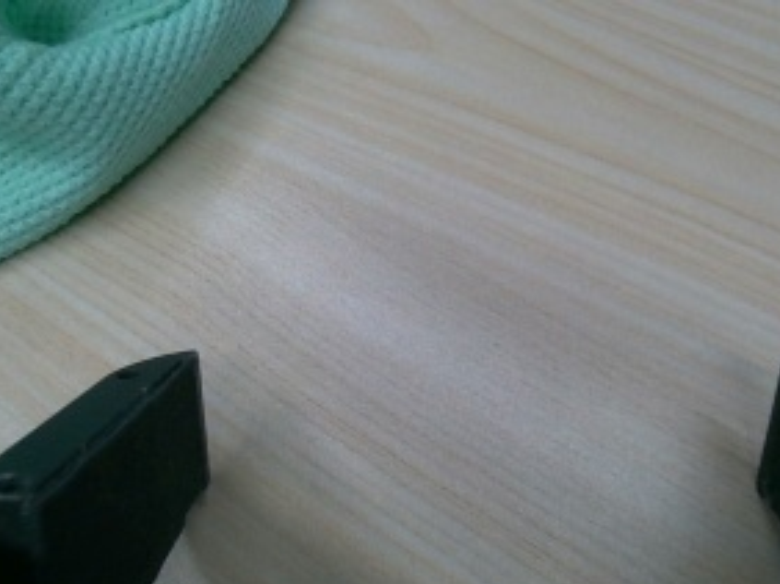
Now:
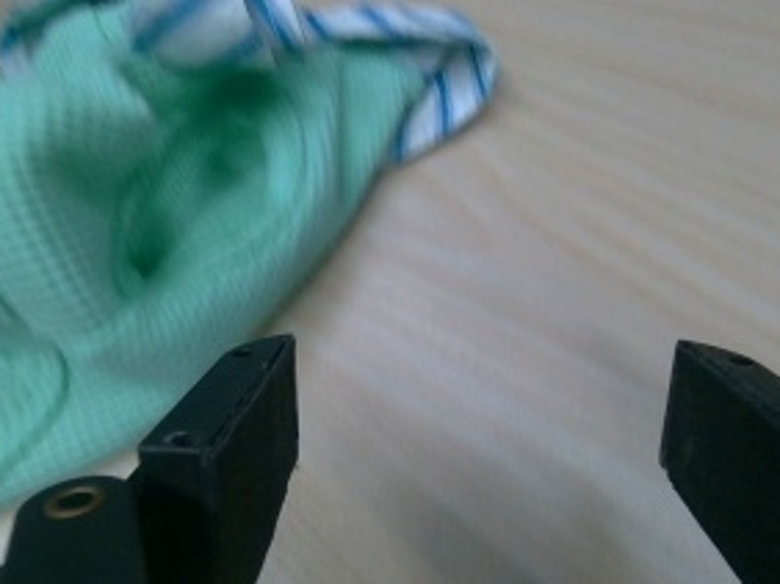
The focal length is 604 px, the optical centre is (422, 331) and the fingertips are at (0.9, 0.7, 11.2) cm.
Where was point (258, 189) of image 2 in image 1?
out of view
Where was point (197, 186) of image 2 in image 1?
out of view
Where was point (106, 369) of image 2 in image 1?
out of view
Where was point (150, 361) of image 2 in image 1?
[45, 104]
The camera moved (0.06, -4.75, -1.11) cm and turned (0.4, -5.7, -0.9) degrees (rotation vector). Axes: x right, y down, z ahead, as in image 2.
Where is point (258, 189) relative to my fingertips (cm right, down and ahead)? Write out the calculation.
In image 1: out of view, so can't triangulate
Depth: about 16.4 cm
Right of the camera = (x - centre x) * depth / focal length = (258 - 422) * 16.4 / 604 = -4.5 cm
Down from the camera = (y - centre y) * depth / focal length = (189 - 331) * 16.4 / 604 = -3.9 cm
Offset = (right, down, depth) - fingertips = (-4.5, -3.9, 16.4) - (0.9, 0.7, 11.2) = (-5.4, -4.6, 5.2) cm
Between the fingers? no
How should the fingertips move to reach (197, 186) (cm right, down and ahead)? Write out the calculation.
In image 1: out of view, so can't triangulate
Depth: about 16.4 cm
Right of the camera = (x - centre x) * depth / focal length = (197 - 422) * 16.4 / 604 = -6.1 cm
Down from the camera = (y - centre y) * depth / focal length = (186 - 331) * 16.4 / 604 = -3.9 cm
Offset = (right, down, depth) - fingertips = (-6.1, -3.9, 16.4) - (0.9, 0.7, 11.2) = (-7.0, -4.6, 5.2) cm
Between the fingers? no
